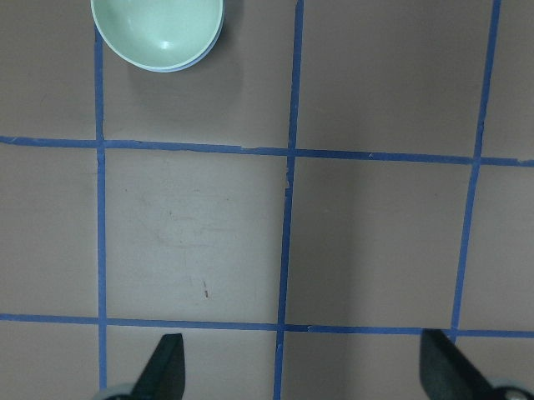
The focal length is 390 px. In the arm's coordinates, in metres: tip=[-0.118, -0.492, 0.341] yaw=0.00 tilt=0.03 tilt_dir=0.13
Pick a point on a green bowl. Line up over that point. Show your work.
Green bowl: at (160, 35)
Spot straight below the gripper: (272, 216)
Error right in the picture ≈ -0.130 m
Error up in the picture ≈ 0.226 m
Picture right, in the arm's axes = (cos(yaw), sin(yaw)) = (cos(0.00), sin(0.00)) = (1.000, 0.000)
Picture up, in the arm's axes = (-sin(yaw), cos(yaw)) = (0.000, 1.000)
Move = error right × picture right + error up × picture up = -0.130 × (1.000, 0.000) + 0.226 × (0.000, 1.000) = (-0.130, 0.226) m
Target = tip + move = (-0.118, -0.492) + (-0.130, 0.226) = (-0.248, -0.266) m
Distance to move = √((-0.130)² + 0.226²) = 0.261 m
Lined up before moving (within 0.02 m)? 0.261 ≥ 0.02, so no
